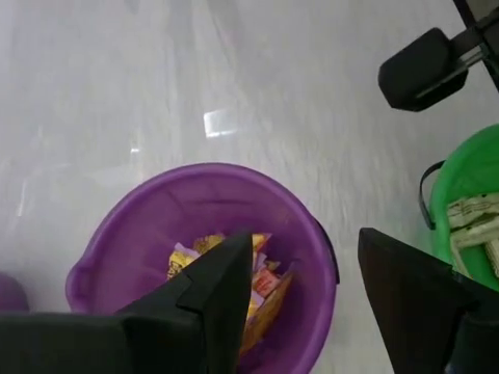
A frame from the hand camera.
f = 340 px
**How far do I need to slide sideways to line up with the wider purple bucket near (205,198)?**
left 6.7 cm

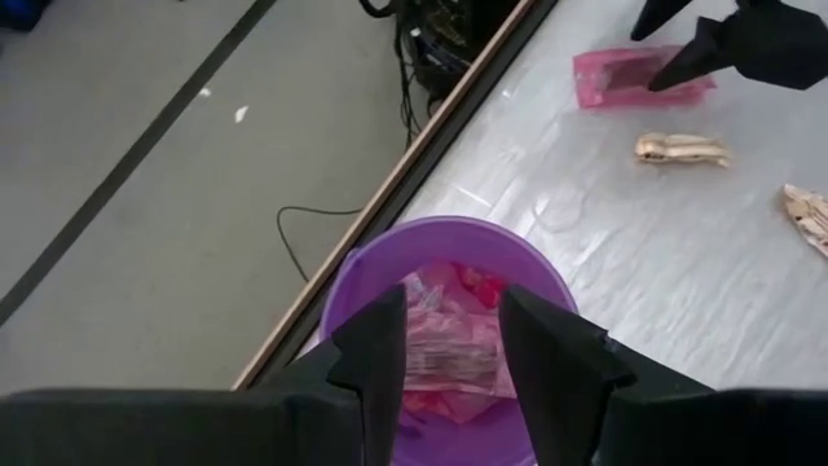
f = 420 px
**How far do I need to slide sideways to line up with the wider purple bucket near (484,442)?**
right 3.1 cm

